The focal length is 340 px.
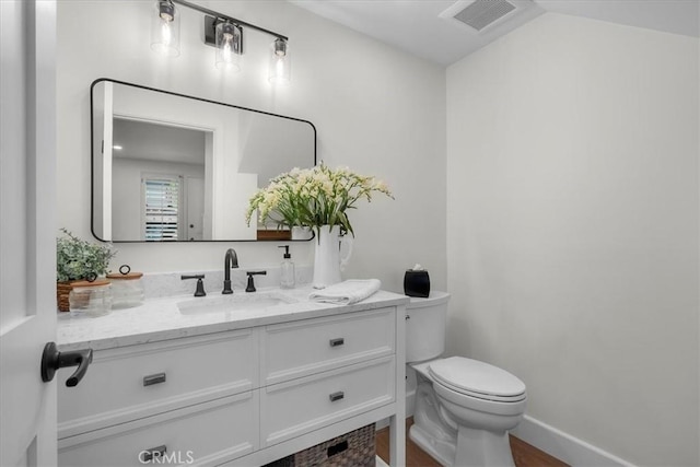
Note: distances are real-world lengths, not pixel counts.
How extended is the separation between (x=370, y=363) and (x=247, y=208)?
974 mm

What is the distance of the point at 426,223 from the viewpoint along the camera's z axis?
2418 millimetres

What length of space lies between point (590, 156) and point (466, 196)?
2.56 ft

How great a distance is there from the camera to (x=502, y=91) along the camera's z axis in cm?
218

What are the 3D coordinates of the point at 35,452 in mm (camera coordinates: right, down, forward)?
(-485, 337, 523)

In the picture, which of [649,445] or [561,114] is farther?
[561,114]

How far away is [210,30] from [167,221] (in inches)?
37.7

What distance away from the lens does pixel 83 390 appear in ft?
2.96

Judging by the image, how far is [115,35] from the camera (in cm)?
145

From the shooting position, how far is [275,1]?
1860 mm

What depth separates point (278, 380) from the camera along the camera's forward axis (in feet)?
3.92

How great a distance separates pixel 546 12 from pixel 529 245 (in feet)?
4.41

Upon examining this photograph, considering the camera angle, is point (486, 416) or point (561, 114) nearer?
point (486, 416)

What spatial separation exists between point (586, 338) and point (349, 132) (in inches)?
68.6

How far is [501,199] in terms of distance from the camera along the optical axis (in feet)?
7.16

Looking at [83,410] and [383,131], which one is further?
[383,131]

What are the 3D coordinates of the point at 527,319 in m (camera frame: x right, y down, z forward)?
(1.06, 0.52, 2.03)

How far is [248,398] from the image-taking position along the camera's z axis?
114 centimetres

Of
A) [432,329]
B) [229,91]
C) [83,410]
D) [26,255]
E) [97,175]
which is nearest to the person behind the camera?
[26,255]

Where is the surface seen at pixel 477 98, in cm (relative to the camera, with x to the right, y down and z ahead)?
(88, -93, 234)

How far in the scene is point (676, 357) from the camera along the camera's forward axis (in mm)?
1478

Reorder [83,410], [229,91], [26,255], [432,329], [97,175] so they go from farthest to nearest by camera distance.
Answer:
1. [432,329]
2. [229,91]
3. [97,175]
4. [83,410]
5. [26,255]

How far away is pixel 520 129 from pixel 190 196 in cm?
191
